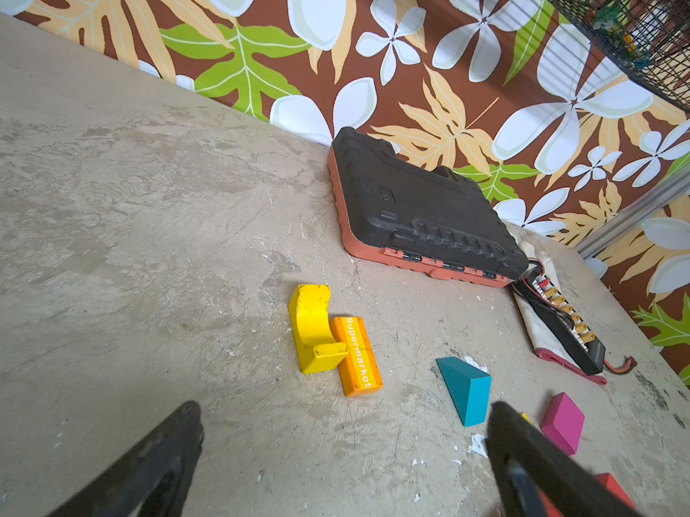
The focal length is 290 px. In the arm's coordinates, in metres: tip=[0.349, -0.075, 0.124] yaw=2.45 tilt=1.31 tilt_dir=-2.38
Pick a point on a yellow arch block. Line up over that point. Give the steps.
Yellow arch block: at (313, 331)
Where the gripper would land: (255, 494)
Error right in the picture ~ 0.022 m
Error up in the picture ~ 0.097 m
Picture right, in the arm's axes = (cos(yaw), sin(yaw)) = (cos(2.45), sin(2.45)) = (-0.770, 0.638)
Picture up, in the arm's axes = (-sin(yaw), cos(yaw)) = (-0.638, -0.770)
Move = error right * picture right + error up * picture up = 0.022 * (-0.770, 0.638) + 0.097 * (-0.638, -0.770) = (-0.079, -0.061) m
Goal = tip + move = (0.349, -0.075) + (-0.079, -0.061) = (0.270, -0.136) m
Distance to move = sqrt((-0.079)**2 + (-0.061)**2) = 0.100 m
Lined up to begin with (within 0.02 m)? 0.100 >= 0.02, so no
